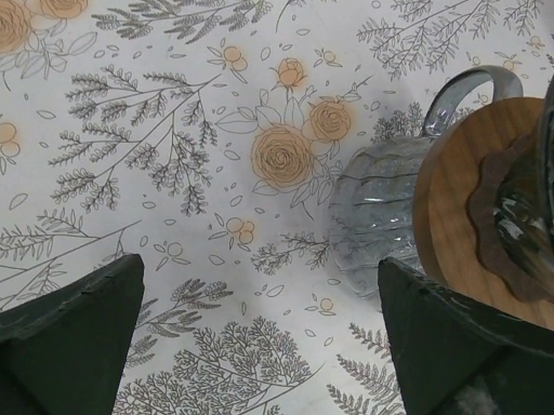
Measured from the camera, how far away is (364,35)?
287 mm

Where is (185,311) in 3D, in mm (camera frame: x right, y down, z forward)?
(-51, 58, 233)

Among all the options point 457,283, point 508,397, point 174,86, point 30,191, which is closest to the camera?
point 508,397

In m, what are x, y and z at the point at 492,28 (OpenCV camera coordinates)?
(0.157, -0.131, 0.312)

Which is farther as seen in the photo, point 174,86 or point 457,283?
point 174,86

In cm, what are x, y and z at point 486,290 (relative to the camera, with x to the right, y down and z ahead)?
(7.7, 3.0, 15.6)

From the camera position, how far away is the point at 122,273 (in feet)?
0.41

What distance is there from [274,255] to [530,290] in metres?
0.13

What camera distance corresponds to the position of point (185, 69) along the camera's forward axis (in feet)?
0.84

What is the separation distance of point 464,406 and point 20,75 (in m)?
0.26

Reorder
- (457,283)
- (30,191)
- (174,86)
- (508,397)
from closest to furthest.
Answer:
(508,397), (457,283), (30,191), (174,86)

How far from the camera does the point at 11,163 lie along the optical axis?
22.4 cm

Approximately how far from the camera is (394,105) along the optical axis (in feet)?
0.93

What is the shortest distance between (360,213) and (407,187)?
31 millimetres

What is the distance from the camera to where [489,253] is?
0.16m

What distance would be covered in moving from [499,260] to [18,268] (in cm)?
22.7

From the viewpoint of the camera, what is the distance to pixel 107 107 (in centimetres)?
24.1

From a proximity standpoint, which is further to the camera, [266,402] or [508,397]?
[266,402]

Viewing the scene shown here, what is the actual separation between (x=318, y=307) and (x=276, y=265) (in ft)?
0.12

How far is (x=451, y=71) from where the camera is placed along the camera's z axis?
0.30 m

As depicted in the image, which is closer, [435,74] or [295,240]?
[295,240]

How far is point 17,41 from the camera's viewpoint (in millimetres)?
235

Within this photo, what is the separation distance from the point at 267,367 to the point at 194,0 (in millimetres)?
228
